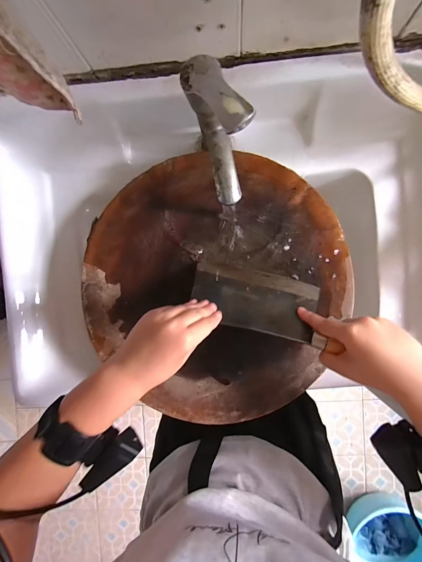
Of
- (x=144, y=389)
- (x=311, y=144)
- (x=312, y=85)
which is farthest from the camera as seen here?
(x=311, y=144)

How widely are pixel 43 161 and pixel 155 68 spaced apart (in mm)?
232

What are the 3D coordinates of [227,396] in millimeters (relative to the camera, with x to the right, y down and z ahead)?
(24, 163, 389)

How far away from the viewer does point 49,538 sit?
1.273 m

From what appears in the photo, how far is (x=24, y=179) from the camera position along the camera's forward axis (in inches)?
18.11

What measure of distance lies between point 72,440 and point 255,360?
0.768ft

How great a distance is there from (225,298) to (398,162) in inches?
13.65

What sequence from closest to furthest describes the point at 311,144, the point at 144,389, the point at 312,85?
the point at 144,389 < the point at 312,85 < the point at 311,144

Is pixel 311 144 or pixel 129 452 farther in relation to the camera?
pixel 311 144

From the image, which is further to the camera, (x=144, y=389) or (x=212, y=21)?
(x=212, y=21)

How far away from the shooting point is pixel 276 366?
0.390 meters

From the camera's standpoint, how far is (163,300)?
1.350 feet

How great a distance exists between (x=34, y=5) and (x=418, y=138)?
1.644 feet

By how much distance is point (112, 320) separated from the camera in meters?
0.412

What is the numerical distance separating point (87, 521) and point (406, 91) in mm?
1815

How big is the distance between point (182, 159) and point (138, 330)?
0.272 metres

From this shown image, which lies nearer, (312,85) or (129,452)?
(129,452)

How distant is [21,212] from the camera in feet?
1.506

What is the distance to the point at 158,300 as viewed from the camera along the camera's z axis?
0.412m

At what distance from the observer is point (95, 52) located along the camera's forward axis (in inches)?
14.21

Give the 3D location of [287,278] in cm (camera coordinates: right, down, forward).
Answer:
(10.9, -0.3, 39.6)

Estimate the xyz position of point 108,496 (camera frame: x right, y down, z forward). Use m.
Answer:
(-0.466, 0.994, 1.280)

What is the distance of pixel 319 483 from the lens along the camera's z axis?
1.185 ft
